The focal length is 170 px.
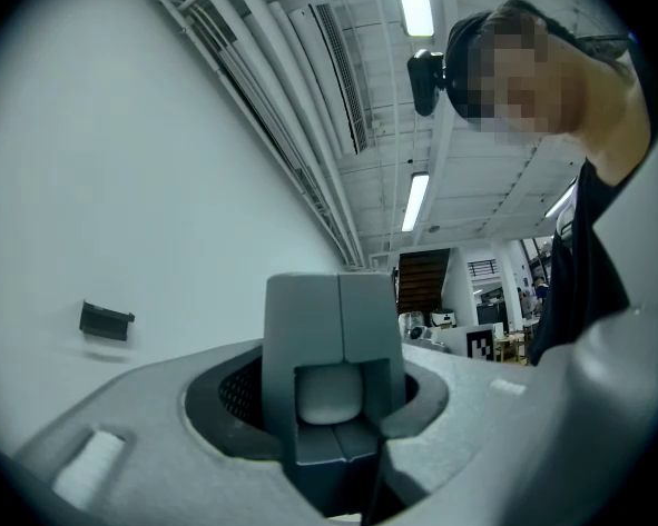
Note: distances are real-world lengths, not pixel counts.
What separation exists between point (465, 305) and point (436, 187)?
272.7 centimetres

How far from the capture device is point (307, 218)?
2.114 m

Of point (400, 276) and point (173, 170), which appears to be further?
point (400, 276)

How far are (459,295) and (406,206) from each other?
9.364 feet

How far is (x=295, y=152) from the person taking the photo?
53.75 inches

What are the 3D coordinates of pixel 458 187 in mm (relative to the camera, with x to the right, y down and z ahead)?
(1925, -1087, 2025)

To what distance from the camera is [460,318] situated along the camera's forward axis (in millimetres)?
3246

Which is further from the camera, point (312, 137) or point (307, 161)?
point (307, 161)

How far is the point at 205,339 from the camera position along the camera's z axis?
659 millimetres

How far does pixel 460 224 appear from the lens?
2.868 metres

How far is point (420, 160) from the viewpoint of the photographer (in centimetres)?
168.4

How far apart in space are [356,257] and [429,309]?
9.703ft

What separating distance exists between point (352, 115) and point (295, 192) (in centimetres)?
103.0

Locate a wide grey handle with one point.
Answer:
(335,338)

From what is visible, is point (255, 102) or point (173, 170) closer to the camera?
point (173, 170)

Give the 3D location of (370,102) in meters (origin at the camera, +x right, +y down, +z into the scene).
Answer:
(0.390, -1.411, 1.113)

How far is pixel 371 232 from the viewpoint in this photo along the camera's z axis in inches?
129.45

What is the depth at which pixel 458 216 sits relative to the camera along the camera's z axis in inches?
104.54
